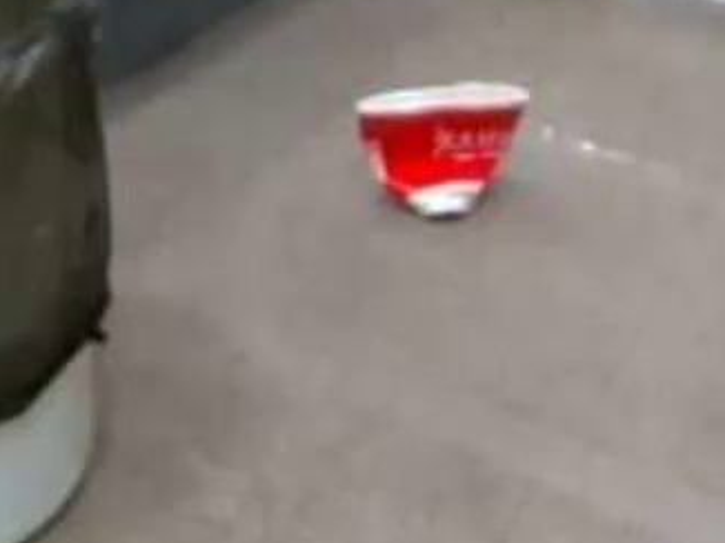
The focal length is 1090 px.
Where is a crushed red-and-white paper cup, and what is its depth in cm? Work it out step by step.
Pixel: (439, 139)
Endpoints: (368, 150), (508, 150)
Span in pixels = 508 - 368 = 140 px
Physical span ≈ 13.5 cm
Distance from the camera = focal length * physical span / span in pixels = 1090 * 13.5 / 140 = 105.1 cm
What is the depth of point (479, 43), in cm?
136.8
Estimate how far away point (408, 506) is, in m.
0.743
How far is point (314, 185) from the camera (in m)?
1.095
